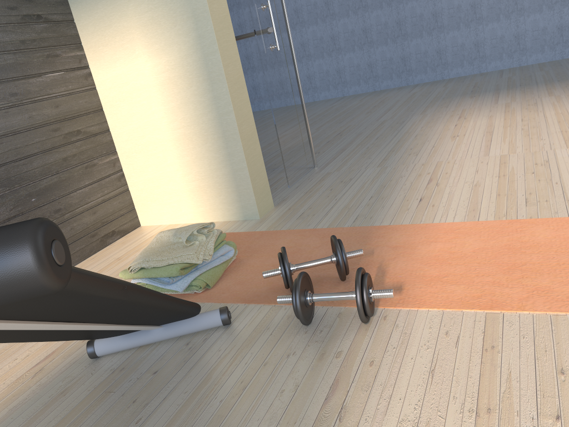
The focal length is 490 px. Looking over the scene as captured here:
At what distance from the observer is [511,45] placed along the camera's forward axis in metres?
6.57

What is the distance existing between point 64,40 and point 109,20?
0.28 m

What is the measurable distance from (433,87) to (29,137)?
17.5ft

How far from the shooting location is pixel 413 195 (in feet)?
8.56

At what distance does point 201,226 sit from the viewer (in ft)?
7.06

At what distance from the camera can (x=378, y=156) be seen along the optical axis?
11.8 ft

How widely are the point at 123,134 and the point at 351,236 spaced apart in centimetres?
157

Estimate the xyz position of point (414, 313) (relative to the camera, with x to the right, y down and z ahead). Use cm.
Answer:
(41, 32, 156)

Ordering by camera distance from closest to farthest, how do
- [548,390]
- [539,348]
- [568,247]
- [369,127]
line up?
[548,390]
[539,348]
[568,247]
[369,127]

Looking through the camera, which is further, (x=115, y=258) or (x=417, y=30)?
(x=417, y=30)

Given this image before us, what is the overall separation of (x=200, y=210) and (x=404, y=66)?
207 inches

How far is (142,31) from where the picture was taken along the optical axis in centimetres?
265

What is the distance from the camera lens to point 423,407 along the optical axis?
117 cm

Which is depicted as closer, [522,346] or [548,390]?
[548,390]

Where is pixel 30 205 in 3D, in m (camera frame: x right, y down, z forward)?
(-1.28, -0.04, 2.49)

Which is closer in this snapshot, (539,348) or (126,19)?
(539,348)

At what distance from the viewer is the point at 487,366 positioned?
1.26 meters

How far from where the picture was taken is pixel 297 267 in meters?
1.83

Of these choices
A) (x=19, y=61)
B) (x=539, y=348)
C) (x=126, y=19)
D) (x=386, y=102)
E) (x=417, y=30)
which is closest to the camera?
(x=539, y=348)

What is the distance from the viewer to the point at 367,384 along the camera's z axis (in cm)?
129

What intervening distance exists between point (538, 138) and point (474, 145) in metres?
0.39

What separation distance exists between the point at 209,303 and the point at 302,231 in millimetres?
707

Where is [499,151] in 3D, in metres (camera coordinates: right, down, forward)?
(1.33, -0.38, 3.05)
